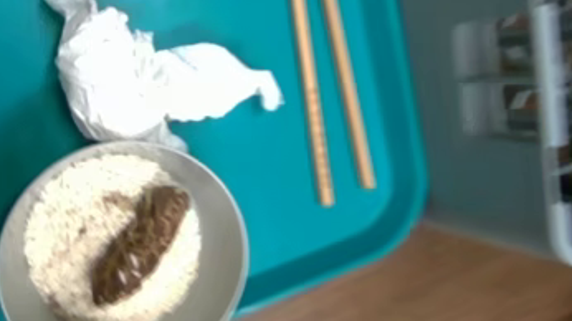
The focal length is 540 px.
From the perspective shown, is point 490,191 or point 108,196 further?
point 490,191

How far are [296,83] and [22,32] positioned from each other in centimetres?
15.5

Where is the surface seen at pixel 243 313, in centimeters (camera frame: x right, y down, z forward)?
(-2.5, 9.0, 31.3)

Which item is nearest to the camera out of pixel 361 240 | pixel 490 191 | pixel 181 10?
pixel 181 10

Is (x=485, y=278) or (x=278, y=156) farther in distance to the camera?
(x=485, y=278)

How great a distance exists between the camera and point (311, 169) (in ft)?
1.098

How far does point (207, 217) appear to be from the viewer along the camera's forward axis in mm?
284

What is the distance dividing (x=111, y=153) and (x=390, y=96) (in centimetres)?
17.4

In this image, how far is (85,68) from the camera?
227 mm

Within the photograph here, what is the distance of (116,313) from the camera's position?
0.277m

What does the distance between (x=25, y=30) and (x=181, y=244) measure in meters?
0.137

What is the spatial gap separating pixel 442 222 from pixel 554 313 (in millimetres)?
154

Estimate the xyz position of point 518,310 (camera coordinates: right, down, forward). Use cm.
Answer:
(17.0, 11.2, 42.8)

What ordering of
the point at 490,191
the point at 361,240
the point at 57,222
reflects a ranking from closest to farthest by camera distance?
1. the point at 57,222
2. the point at 490,191
3. the point at 361,240

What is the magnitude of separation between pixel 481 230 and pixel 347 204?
77 mm

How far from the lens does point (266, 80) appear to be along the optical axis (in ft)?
0.943

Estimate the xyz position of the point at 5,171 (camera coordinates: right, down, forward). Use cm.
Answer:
(-14.4, 0.5, 25.8)

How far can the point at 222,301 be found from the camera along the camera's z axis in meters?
0.275

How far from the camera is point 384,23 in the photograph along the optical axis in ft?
1.083

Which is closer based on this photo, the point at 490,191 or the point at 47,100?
the point at 47,100

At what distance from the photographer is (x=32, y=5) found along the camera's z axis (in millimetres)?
254

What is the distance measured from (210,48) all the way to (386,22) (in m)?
0.112

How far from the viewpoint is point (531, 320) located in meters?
0.435
